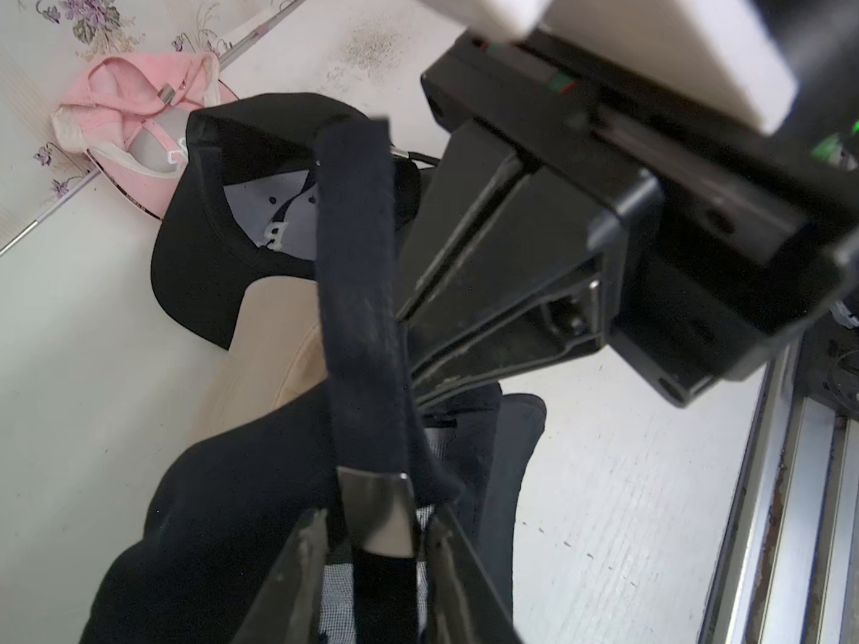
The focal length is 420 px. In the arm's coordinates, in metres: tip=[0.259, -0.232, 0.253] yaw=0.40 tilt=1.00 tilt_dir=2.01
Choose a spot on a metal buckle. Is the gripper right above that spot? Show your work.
Metal buckle: at (375, 513)
Where the gripper would land: (376, 526)
Offset right in the image ~ 0.001 m
Offset up in the image ~ 0.002 m
Image right, in the arm's axes = (cos(yaw), sin(yaw)) = (cos(0.40), sin(0.40)) = (0.921, 0.389)
Image up, in the arm's axes = (-sin(yaw), cos(yaw)) = (-0.389, 0.921)
Move = offset right * image right + offset up * image up = 0.001 * (0.921, 0.389) + 0.002 * (-0.389, 0.921) = (0.000, 0.002) m
Target = tip + move = (0.259, -0.232) + (0.000, 0.002) = (0.259, -0.230) m
Length of the move = sqrt(0.000**2 + 0.002**2) = 0.002 m
Lined up (within 0.02 m)? 0.002 < 0.02, so yes
